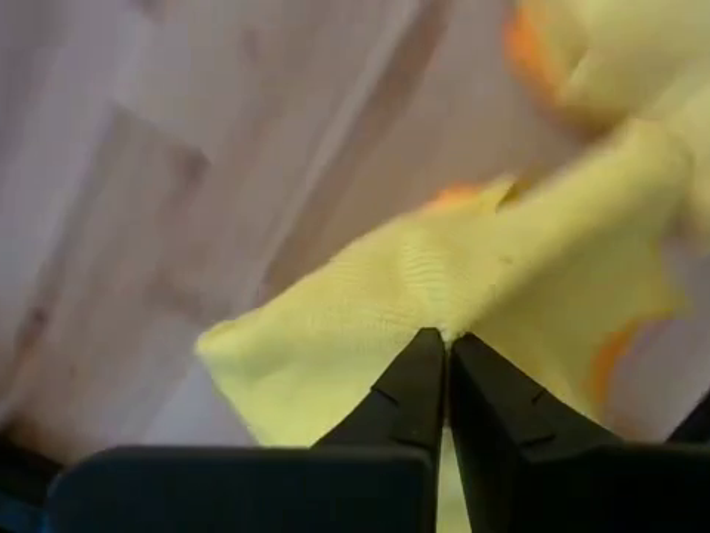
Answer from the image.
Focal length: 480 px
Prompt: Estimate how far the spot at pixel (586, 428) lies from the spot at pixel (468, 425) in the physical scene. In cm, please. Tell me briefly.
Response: The spot at pixel (468, 425) and the spot at pixel (586, 428) are 2.3 centimeters apart.

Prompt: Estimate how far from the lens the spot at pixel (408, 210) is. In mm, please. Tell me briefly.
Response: The depth of the spot at pixel (408, 210) is 219 millimeters.

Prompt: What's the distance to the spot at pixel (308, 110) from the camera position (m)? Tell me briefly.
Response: The spot at pixel (308, 110) appears at a camera distance of 0.210 meters.

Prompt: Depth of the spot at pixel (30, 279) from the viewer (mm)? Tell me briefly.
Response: From the lens, the spot at pixel (30, 279) is about 240 millimeters away.

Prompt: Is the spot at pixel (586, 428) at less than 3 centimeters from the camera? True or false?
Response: false

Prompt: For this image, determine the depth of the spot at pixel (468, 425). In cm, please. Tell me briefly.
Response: The range from the camera to the spot at pixel (468, 425) is 8.0 centimeters.

